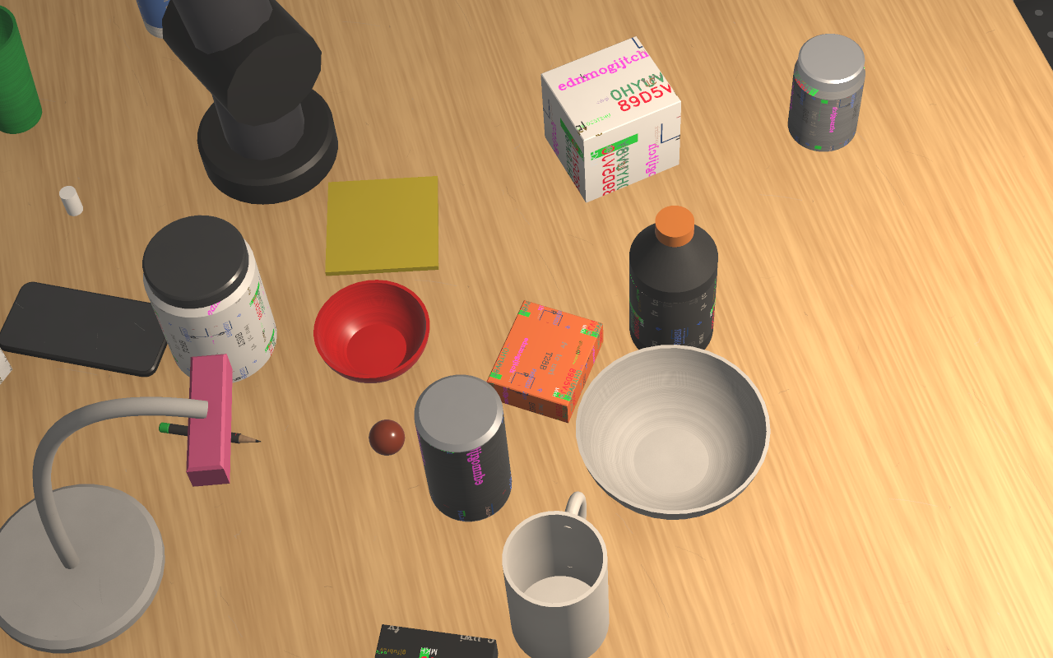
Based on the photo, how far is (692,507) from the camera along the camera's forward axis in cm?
137.5

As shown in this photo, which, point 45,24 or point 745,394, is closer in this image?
point 745,394

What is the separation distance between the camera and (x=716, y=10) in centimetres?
166.9

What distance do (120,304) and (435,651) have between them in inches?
17.03

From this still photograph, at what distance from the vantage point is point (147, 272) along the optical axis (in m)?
1.38

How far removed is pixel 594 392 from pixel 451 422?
0.14 metres

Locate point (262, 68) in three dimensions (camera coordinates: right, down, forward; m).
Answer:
(-0.214, -0.211, 1.440)

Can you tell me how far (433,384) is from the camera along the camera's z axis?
4.336 feet

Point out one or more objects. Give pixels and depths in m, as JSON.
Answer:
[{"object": "can", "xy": [464, 447], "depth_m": 1.292}, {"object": "bowl", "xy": [672, 431], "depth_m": 1.423}]

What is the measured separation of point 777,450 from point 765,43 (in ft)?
1.41

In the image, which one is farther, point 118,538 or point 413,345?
point 413,345

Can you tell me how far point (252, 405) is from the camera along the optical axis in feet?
4.79

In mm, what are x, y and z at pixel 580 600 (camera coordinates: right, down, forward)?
(38, 189, 1235)

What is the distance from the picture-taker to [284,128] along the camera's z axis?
153.4cm

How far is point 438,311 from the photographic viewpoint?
1.50m

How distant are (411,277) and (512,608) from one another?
35.4cm

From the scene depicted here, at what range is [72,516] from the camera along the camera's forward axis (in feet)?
4.57

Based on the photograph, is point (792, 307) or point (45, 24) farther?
point (45, 24)
